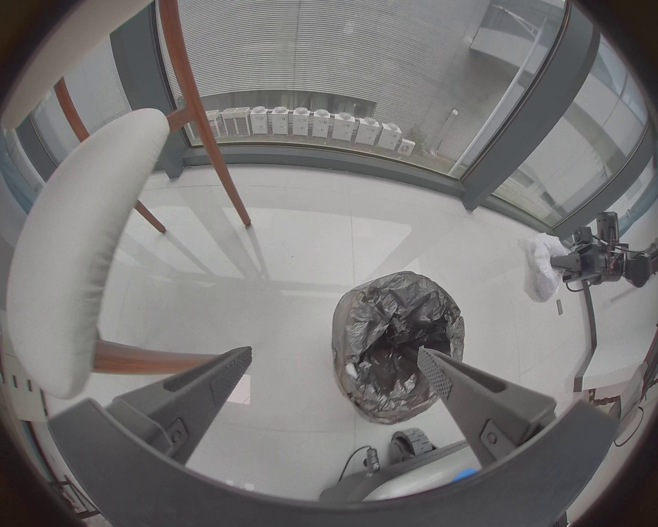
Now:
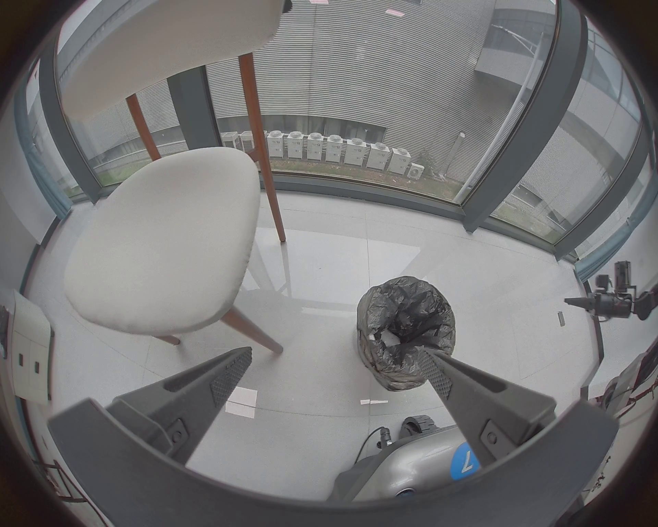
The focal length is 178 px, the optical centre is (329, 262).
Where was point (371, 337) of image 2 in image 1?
[350, 365]
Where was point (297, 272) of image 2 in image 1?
[265, 263]
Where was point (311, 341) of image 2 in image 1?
[282, 349]
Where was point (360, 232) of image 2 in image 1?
[342, 210]
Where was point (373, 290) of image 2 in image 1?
[353, 296]
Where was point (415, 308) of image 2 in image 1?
[415, 315]
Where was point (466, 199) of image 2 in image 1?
[465, 175]
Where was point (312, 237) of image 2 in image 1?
[283, 218]
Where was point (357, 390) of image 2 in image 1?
[340, 403]
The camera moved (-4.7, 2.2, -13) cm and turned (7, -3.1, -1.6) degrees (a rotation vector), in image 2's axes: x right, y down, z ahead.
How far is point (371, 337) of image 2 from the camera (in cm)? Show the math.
Match in image 1: (350, 365)
Lens distortion: too large to triangulate
Estimated depth ≈ 33.4 cm
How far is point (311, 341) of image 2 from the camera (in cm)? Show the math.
Match in image 1: (282, 349)
Lens distortion: too large to triangulate
Estimated depth ≈ 53.0 cm
